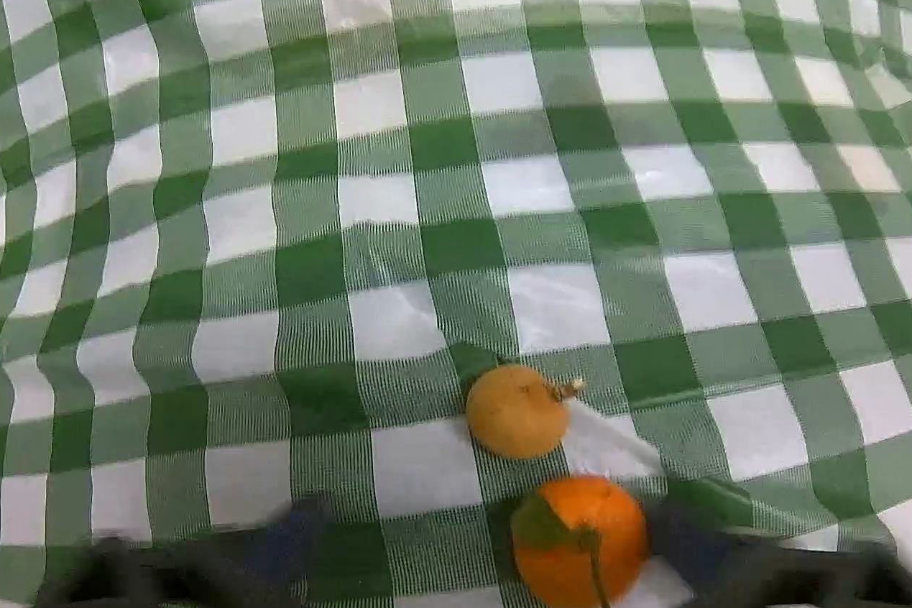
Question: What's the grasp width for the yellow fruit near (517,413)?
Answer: The span of the yellow fruit near (517,413) from edge to edge is 3.1 cm.

